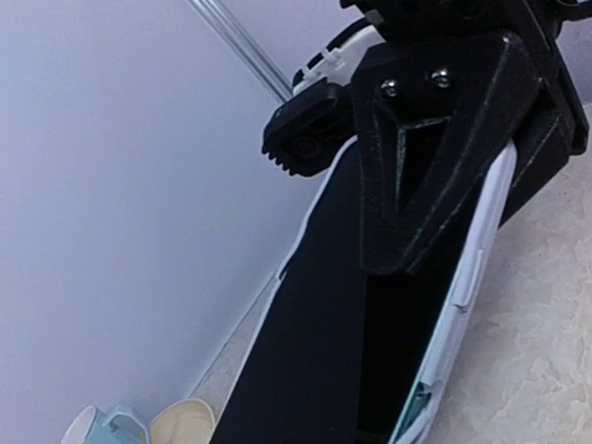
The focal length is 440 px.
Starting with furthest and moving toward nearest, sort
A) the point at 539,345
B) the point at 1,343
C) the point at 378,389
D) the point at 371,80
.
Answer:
1. the point at 1,343
2. the point at 539,345
3. the point at 371,80
4. the point at 378,389

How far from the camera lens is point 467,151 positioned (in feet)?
0.362

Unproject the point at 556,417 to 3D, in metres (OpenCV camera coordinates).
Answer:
(0.158, 0.117, 0.216)

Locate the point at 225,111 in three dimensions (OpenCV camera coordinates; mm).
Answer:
(-119, -187, 723)

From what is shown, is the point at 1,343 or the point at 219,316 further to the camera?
the point at 219,316

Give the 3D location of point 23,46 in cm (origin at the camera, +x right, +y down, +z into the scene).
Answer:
(-39.7, -26.0, 52.2)

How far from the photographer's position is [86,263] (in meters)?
0.539

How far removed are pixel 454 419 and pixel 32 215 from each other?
1.746 ft

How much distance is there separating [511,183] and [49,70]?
24.89 inches

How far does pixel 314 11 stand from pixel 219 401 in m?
0.585

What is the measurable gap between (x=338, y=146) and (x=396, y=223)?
0.099 metres

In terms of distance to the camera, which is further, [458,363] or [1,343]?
[1,343]

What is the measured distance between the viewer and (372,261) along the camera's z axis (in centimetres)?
12.0

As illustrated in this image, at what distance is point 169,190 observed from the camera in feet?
2.085

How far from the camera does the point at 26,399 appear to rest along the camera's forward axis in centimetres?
44.9

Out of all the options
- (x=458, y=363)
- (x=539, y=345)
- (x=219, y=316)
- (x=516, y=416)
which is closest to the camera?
(x=516, y=416)

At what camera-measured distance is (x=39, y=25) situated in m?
0.540

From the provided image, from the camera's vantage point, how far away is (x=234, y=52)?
75.6cm

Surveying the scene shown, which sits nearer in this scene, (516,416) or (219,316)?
(516,416)

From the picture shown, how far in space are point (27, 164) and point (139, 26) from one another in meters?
0.295

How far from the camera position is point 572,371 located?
0.231 metres

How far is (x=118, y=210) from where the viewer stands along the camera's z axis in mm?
581

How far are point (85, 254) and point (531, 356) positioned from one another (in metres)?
0.525
